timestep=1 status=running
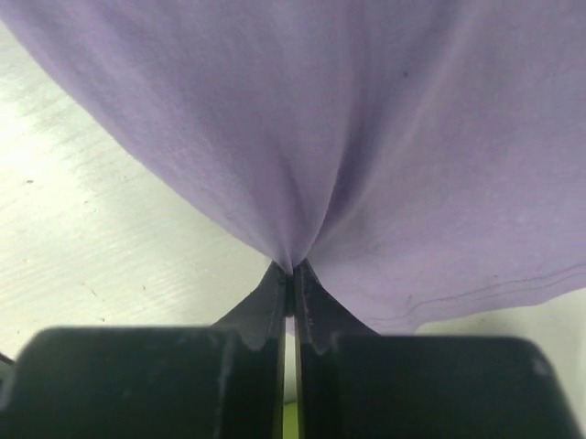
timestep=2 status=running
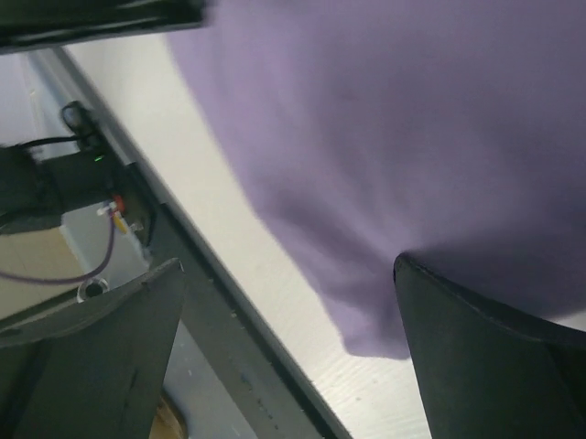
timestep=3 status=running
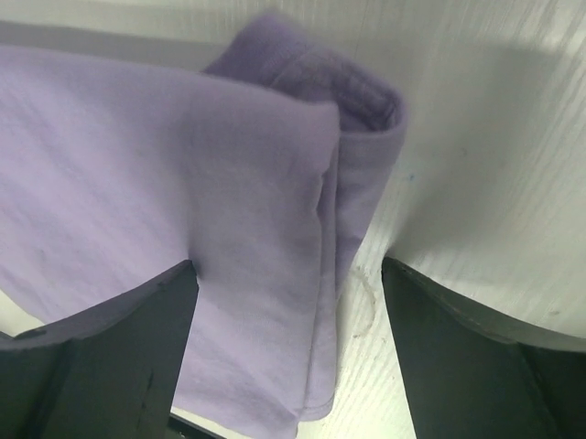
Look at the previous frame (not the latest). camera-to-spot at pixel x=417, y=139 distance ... 157mm
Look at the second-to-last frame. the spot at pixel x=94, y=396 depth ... 85mm
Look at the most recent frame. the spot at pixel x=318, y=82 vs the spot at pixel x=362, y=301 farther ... The spot at pixel x=362, y=301
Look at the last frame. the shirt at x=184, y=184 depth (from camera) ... 145mm
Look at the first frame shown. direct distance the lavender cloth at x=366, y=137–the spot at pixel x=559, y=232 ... 116mm
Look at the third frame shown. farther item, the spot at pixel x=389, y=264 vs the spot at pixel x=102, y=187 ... The spot at pixel x=102, y=187
